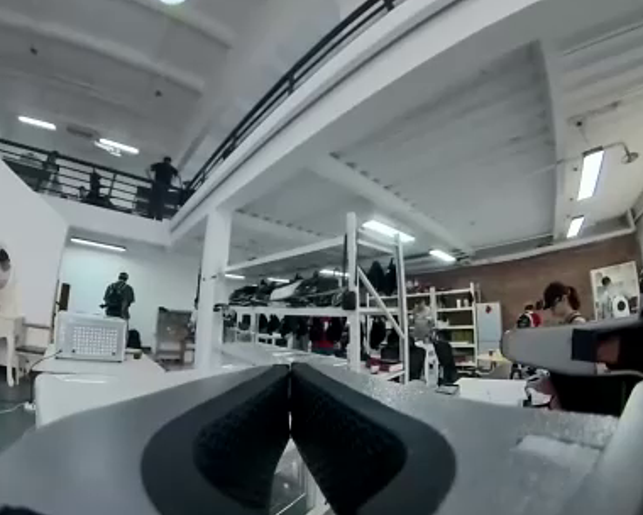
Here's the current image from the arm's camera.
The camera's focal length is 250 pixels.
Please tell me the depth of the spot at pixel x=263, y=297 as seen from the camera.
220.4 cm
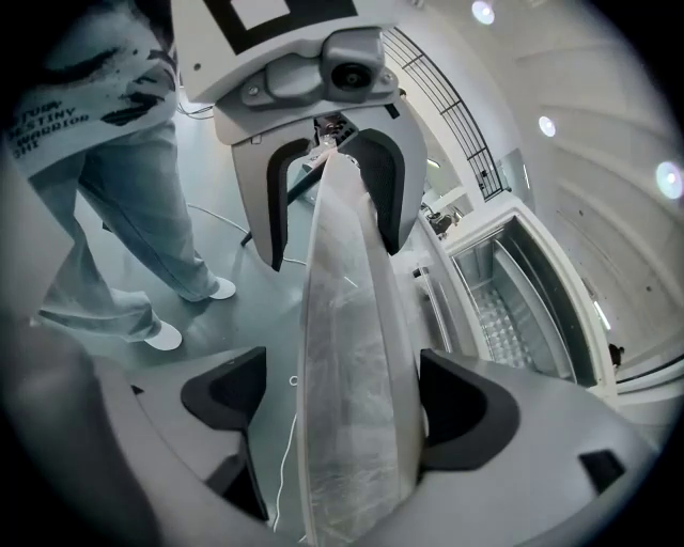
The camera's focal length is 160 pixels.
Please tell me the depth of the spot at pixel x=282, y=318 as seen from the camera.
83.9 cm
